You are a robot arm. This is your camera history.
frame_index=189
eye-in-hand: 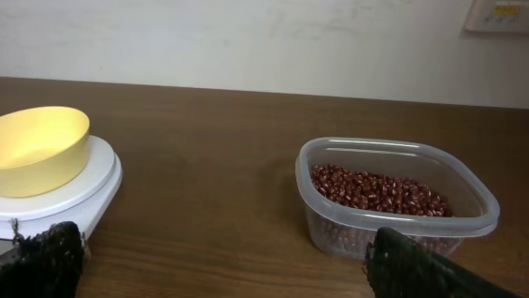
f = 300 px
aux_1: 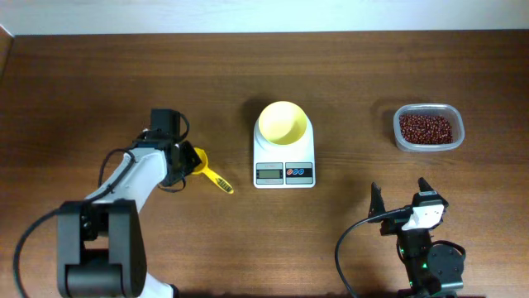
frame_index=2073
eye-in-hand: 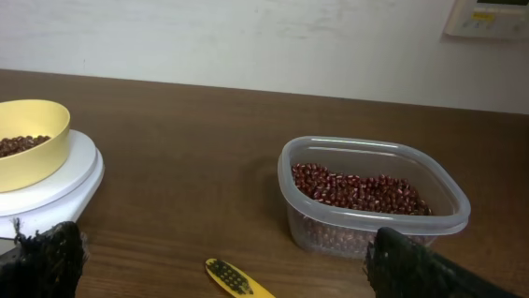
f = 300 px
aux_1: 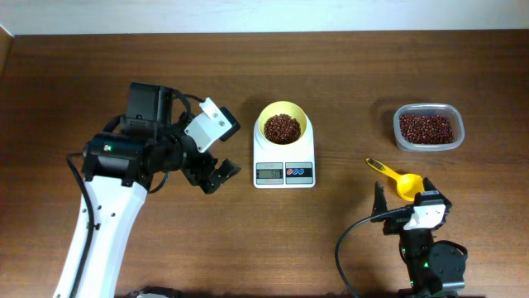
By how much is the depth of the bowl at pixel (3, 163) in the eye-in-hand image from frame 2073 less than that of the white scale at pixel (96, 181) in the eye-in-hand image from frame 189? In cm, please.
6.0 centimeters
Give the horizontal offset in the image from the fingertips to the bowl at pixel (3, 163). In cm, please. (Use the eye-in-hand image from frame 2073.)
19.6 centimeters left
